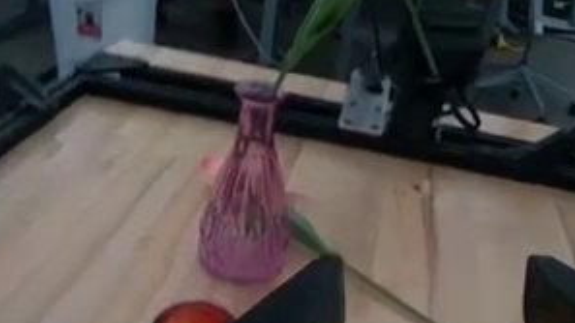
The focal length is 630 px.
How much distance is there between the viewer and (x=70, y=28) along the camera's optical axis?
2.607 meters

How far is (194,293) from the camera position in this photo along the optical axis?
46.9 centimetres

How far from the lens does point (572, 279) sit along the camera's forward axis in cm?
8.7

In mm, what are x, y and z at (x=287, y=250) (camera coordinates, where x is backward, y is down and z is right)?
(-524, 74, 2)

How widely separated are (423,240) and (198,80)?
34.6 cm

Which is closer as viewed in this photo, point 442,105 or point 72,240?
point 72,240

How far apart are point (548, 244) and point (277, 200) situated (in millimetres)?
280

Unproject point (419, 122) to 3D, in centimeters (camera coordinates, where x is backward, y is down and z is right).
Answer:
(-67.8, -4.3, 14.6)

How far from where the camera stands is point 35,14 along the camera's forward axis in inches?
127.73

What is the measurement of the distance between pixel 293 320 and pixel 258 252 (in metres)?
0.401

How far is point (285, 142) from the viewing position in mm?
693

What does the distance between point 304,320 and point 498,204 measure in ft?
1.951

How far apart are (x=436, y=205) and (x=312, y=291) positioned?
54.5 centimetres

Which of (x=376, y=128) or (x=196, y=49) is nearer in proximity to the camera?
(x=376, y=128)

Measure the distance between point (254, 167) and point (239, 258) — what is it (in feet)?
0.230

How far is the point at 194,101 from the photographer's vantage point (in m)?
0.722

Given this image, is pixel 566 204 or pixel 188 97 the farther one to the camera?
pixel 188 97

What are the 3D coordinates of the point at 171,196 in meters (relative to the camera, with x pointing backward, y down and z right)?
(-0.576, 0.031, -0.100)

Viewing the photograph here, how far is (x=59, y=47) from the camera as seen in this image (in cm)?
270.7

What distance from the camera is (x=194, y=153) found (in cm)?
64.8

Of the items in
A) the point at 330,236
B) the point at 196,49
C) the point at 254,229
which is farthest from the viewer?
the point at 196,49

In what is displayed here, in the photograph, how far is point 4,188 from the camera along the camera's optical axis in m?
0.561

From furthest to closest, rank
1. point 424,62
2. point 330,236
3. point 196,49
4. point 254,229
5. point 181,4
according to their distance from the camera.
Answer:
point 181,4 → point 196,49 → point 424,62 → point 330,236 → point 254,229
